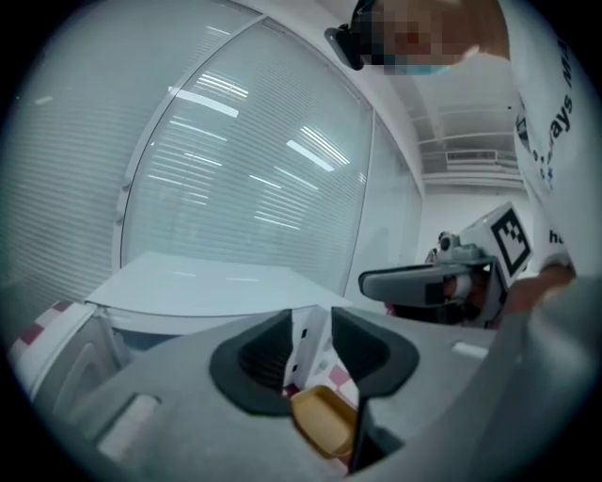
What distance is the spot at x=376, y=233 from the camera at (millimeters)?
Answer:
1172 millimeters.
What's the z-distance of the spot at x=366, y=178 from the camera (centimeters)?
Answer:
97.6 centimeters, roughly.
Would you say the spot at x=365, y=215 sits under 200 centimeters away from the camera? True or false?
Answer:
True
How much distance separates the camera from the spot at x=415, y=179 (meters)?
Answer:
The spot at x=415, y=179 sits about 1.956 meters away.
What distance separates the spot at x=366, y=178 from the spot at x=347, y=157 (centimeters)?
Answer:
Around 25.6 centimeters.
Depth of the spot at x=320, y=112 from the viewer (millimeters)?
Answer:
Its depth is about 644 millimeters.
